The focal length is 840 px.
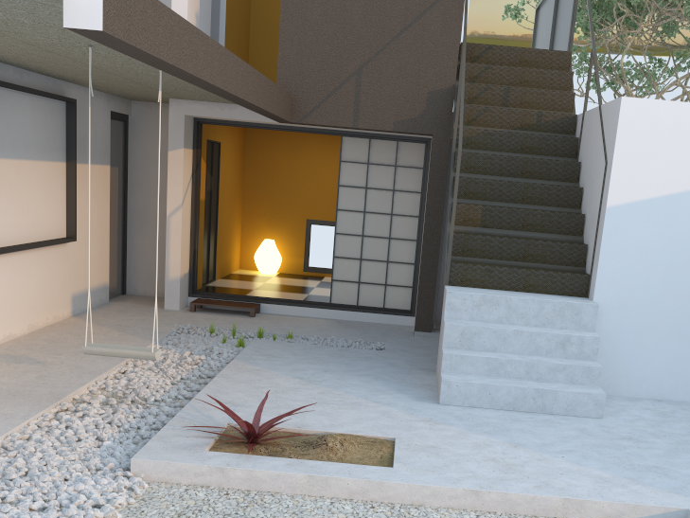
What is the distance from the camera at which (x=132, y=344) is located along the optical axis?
24.0 feet

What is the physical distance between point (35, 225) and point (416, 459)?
4.45 metres

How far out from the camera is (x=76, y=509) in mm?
3798

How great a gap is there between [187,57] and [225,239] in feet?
21.6

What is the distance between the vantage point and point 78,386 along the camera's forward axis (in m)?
5.80

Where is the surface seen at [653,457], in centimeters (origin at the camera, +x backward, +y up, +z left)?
(-487, -119, -187)

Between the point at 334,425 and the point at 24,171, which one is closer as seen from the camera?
the point at 334,425

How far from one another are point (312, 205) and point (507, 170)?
16.4 ft

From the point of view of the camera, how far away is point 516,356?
602cm

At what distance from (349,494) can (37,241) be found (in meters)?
4.48

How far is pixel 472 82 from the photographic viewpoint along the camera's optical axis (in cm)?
843

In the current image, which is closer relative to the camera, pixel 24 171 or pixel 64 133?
pixel 24 171

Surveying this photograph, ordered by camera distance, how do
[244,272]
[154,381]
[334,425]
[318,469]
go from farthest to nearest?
[244,272] → [154,381] → [334,425] → [318,469]

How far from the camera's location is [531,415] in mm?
5661

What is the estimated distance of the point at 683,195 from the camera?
6260 mm

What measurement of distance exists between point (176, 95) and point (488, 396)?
4.51 m

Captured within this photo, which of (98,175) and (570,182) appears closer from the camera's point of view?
(570,182)

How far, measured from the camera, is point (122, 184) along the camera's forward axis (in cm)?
982

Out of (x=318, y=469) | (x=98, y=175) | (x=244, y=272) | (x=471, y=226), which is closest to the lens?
(x=318, y=469)

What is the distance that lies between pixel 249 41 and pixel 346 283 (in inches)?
169

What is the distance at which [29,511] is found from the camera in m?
3.75

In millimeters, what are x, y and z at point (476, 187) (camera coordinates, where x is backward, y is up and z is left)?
(-7301, 614, -1136)

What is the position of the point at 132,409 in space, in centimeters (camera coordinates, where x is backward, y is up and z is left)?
(-541, -97, 138)
